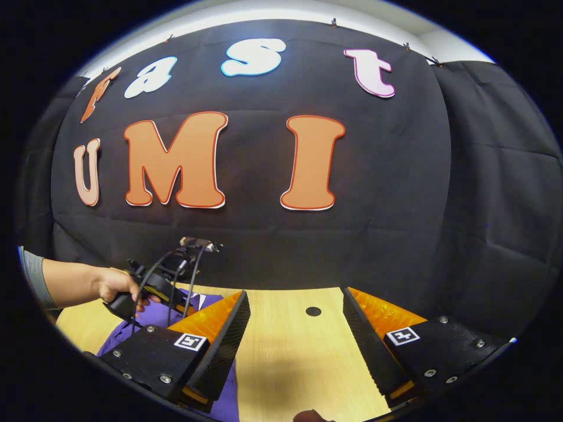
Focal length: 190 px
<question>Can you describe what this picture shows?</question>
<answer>A fisheye view shows an open gripper with black and orange fingers over a pale wooden table with purple fabric on it, a person's hand holding another black device on the left, and a black curtain behind with large letters spelling "Fast UMI".</answer>
<question>The point at <269, 317> is further than the point at <165, 118> by how much (centimetres)?</question>
<answer>11.1 cm.</answer>
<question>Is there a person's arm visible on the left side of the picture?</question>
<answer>Yes, a person's arm reaches in from the left.</answer>
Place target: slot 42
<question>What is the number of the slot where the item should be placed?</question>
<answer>The item should go in slot 42.</answer>
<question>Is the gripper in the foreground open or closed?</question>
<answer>The gripper is open, with a wide gap between its two fingers.</answer>
